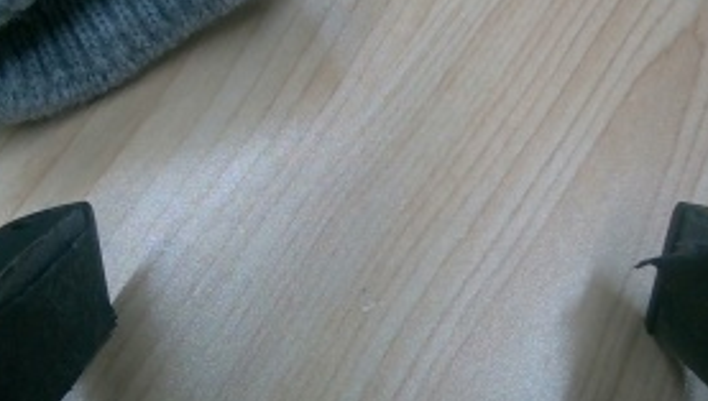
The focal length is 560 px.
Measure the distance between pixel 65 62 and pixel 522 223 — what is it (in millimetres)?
90

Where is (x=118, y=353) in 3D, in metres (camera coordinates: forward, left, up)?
(0.091, 0.040, -0.026)

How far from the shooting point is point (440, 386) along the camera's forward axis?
91 mm

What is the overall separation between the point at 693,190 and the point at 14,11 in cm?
12.4

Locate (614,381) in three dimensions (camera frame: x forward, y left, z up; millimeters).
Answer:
(92, -44, -30)

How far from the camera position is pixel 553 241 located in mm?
102

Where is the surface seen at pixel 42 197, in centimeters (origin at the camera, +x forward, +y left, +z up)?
(10.4, 5.9, 0.0)

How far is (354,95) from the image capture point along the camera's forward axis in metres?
0.115

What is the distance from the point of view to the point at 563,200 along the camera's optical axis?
106 millimetres

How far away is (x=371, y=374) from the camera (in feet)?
0.300

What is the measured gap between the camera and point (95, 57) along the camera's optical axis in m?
0.105

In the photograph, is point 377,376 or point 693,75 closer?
point 377,376

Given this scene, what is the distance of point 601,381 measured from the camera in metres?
0.092

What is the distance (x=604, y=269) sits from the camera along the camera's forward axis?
0.100 m

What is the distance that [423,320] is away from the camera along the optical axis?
95mm

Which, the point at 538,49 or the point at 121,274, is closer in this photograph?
the point at 121,274

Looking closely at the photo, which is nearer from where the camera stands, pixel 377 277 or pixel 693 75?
pixel 377 277

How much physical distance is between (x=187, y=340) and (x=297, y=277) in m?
0.022

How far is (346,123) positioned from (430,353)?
0.157ft

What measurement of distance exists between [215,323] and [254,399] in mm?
15

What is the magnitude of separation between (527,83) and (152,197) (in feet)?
0.260
